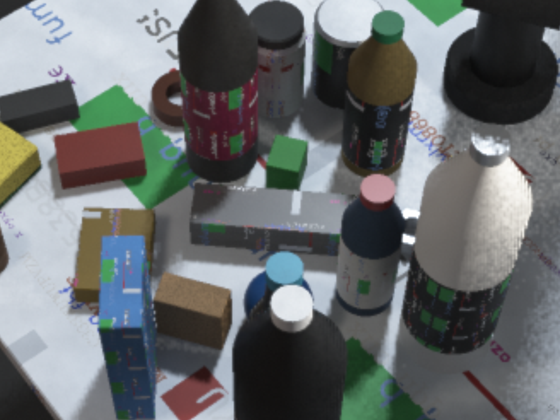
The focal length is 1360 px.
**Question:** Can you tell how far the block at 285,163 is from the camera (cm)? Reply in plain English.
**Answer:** Relative to the camera, the block at 285,163 sits at a depth of 137 cm.

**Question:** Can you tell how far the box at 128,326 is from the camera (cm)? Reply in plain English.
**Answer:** Relative to the camera, the box at 128,326 sits at a depth of 111 cm.

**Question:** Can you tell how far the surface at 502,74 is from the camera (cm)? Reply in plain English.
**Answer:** Relative to the camera, the surface at 502,74 sits at a depth of 142 cm.

